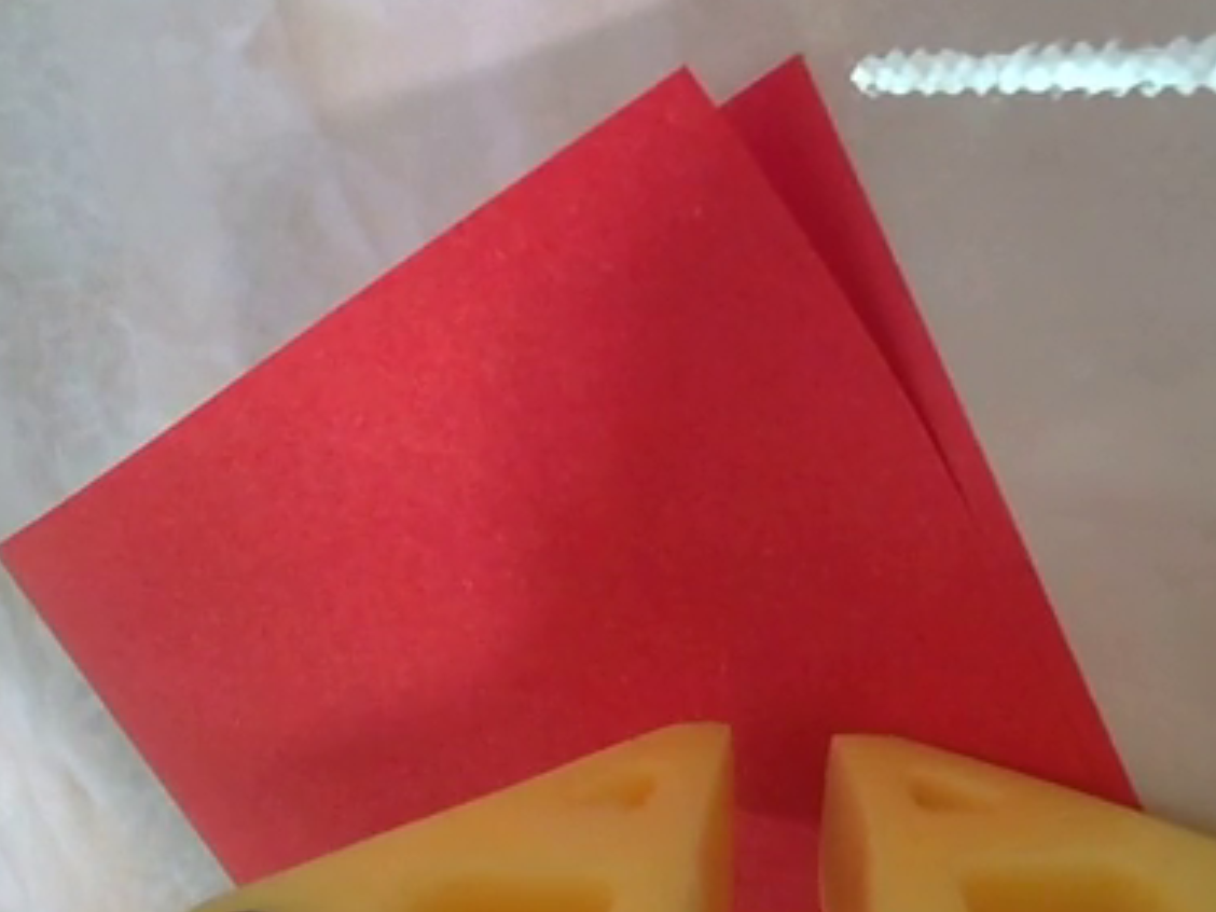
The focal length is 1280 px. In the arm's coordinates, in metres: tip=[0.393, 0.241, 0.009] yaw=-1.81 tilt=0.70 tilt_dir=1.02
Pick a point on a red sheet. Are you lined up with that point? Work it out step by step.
Red sheet: at (603, 480)
Going straight down, the gripper lands at: (795, 782)
Error right in the image ≈ -0.015 m
Error up in the image ≈ 0.021 m
Image right, in the arm's axes = (cos(yaw), sin(yaw)) = (cos(-1.81), sin(-1.81)) = (-0.237, -0.972)
Image up, in the arm's axes = (-sin(yaw), cos(yaw)) = (0.972, -0.237)
Move = error right × image right + error up × image up = -0.015 × (-0.237, -0.972) + 0.021 × (0.972, -0.237) = (0.024, 0.010) m
Target = tip + move = (0.393, 0.241) + (0.024, 0.010) = (0.417, 0.251) m
Distance to move = √(0.024² + 0.010²) = 0.026 m
Lined up (within 0.02 m)? 0.026 ≥ 0.02, so no
